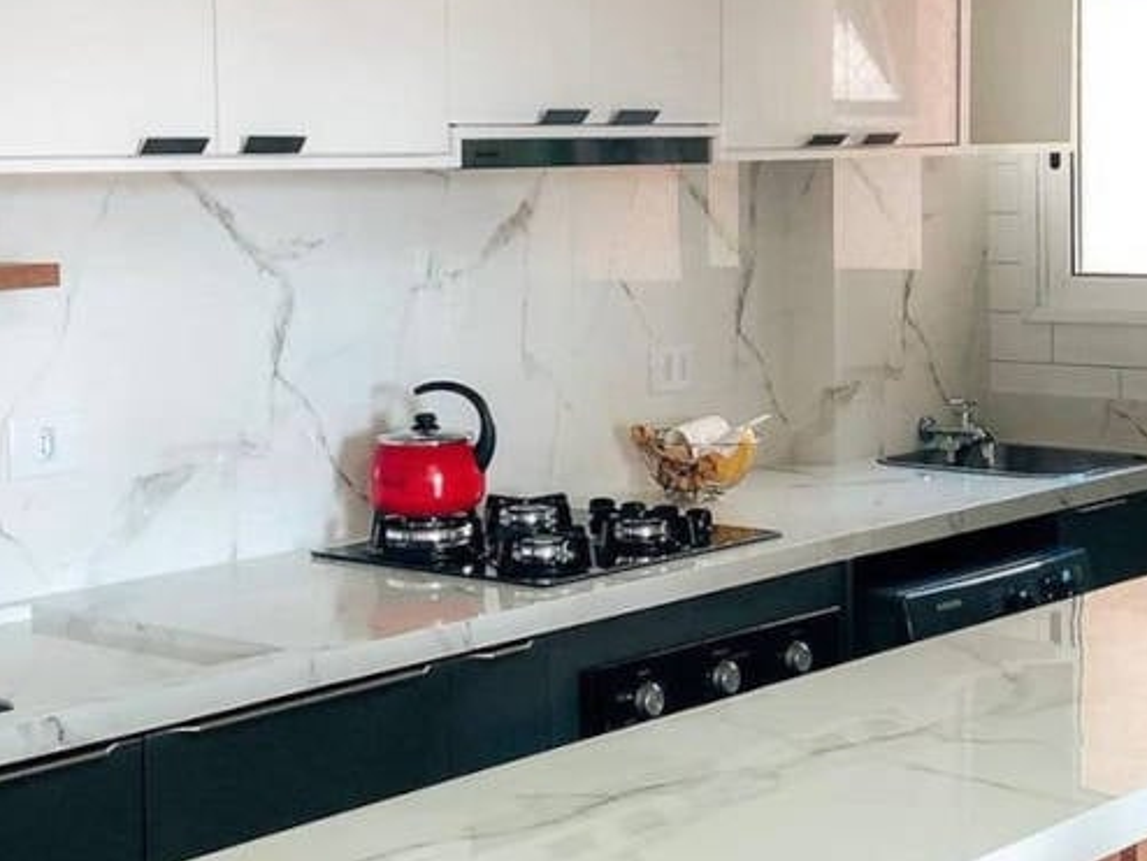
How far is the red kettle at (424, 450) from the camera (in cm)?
393.9
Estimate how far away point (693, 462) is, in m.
4.387
